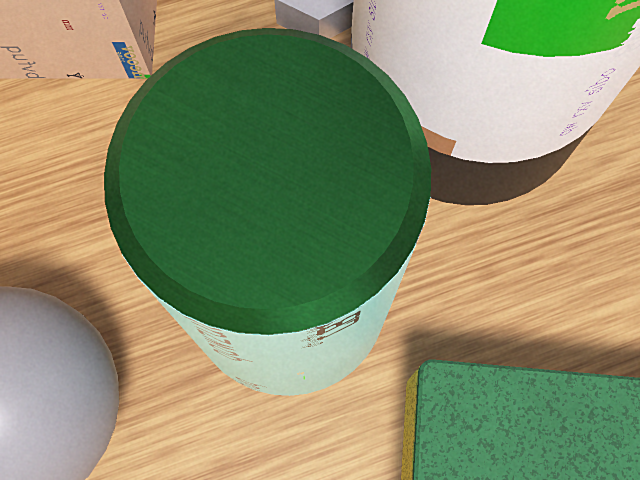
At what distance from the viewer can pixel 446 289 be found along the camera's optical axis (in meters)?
0.28

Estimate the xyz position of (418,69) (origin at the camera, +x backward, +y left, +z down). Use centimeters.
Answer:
(-21.1, -2.6, -4.5)

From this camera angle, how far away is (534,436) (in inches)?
8.79

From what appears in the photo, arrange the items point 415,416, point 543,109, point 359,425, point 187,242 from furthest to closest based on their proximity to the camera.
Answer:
point 359,425, point 415,416, point 543,109, point 187,242

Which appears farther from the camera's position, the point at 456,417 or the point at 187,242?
the point at 456,417

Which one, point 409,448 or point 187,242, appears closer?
point 187,242

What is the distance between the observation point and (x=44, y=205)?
284 millimetres

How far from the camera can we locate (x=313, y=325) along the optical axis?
15.2 centimetres

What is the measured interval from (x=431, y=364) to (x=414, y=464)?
1.11 inches

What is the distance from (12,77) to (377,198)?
196mm

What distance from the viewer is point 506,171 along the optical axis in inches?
9.99

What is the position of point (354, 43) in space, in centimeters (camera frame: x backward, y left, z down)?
(-25.0, -1.1, -6.1)

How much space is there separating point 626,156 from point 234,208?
18.7cm

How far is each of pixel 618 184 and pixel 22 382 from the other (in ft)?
0.68

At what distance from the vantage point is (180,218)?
154 millimetres

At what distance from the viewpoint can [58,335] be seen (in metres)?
0.22

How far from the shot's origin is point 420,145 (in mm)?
161
